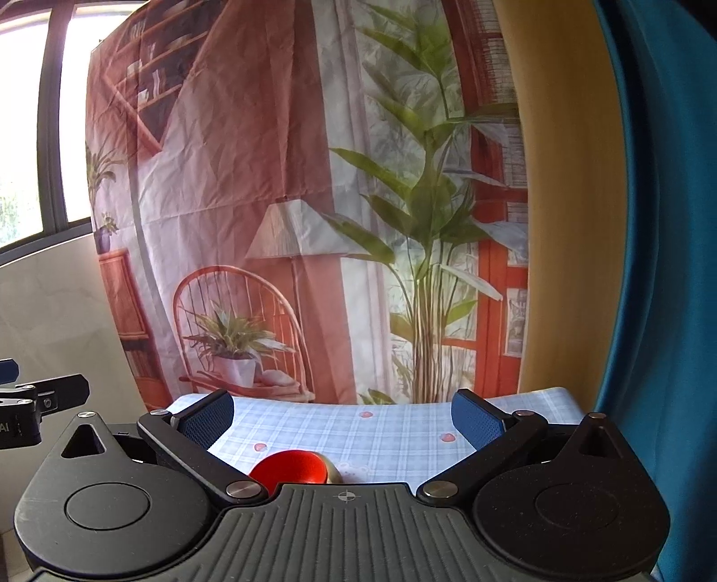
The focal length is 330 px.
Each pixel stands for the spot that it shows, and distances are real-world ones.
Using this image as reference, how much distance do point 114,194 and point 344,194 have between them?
0.739 metres

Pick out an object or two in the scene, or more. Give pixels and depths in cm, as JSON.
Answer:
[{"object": "red bowl", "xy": [289, 468], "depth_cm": 49.2}]

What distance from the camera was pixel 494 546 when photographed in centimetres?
3.9

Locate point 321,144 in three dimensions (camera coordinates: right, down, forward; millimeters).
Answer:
(-43, -347, 632)

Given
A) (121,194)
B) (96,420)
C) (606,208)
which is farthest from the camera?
(121,194)

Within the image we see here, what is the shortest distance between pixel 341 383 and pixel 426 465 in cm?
35.9

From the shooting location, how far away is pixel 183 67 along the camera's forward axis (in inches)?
24.53

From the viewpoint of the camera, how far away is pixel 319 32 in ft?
1.761

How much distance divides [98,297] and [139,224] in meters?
0.465

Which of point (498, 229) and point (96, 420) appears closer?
point (96, 420)

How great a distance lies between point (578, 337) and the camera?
64.3 cm

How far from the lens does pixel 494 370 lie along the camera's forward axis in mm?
689

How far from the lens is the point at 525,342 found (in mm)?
653

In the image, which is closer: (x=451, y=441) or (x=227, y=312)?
(x=451, y=441)

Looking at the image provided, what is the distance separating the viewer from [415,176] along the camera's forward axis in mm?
610

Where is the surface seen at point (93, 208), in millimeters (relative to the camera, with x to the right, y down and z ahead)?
(-839, -349, 860)

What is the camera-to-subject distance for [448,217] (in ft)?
2.036

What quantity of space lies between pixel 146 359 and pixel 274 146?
827 millimetres
